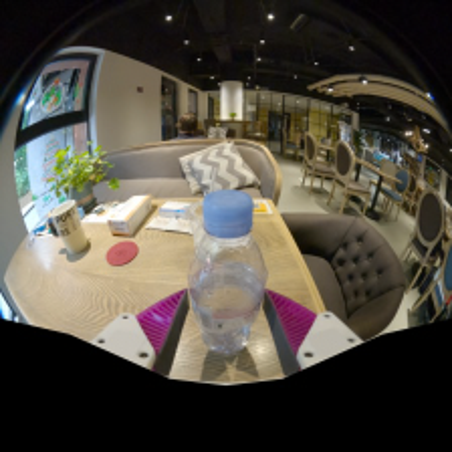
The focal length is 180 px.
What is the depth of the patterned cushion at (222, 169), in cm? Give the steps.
Real size ≈ 36.4 cm
Edge pixels: (195, 179), (243, 163)
Apparent size = sqrt((243 - 195)^2 + (179 - 163)^2) = 51 px
Distance from the camera = focal length * real size / apparent size = 180 * 36.4 / 51 = 128.5 cm
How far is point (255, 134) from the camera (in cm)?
452.7
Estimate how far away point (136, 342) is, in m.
0.07
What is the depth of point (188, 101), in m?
4.24
